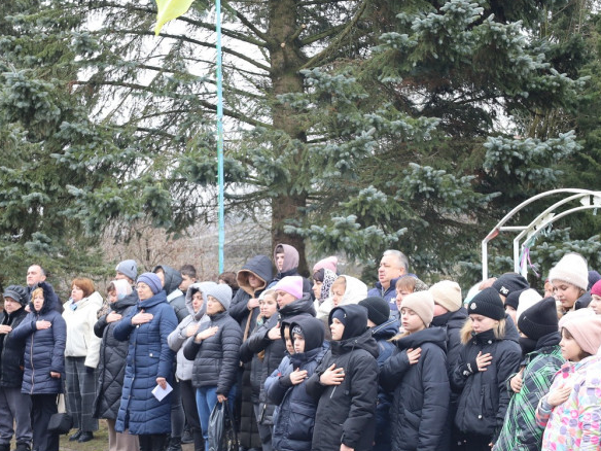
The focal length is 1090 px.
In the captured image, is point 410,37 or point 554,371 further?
point 410,37

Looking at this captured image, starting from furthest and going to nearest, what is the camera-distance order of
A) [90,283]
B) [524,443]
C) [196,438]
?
[90,283] > [196,438] > [524,443]

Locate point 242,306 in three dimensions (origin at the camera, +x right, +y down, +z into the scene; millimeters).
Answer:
(-583, 811, 10904)

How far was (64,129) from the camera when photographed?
16924 mm

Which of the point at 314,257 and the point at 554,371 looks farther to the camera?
the point at 314,257

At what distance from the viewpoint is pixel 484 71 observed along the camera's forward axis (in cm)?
1700

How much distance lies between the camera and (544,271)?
706 inches

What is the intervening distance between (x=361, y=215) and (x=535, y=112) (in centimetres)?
386

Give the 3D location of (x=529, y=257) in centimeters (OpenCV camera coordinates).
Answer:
(365, 52, 1736)

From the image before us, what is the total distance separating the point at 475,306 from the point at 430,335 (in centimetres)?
44

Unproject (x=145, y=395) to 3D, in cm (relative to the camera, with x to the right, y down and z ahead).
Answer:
(-162, 178, 1137)

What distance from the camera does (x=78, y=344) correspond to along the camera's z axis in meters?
13.3

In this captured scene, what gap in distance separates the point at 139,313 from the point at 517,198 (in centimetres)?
827

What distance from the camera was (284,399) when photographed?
8.15m

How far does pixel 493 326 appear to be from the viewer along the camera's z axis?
7.36 meters

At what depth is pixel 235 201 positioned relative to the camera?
18991mm

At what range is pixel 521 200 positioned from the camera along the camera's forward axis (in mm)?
17964

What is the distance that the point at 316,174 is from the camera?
1629 centimetres

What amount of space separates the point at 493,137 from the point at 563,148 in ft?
3.67

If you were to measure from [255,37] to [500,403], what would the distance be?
12.4 m

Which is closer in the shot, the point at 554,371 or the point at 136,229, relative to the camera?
the point at 554,371

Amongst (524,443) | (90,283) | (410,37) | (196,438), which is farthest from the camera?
(410,37)

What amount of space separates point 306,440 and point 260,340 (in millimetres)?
2223
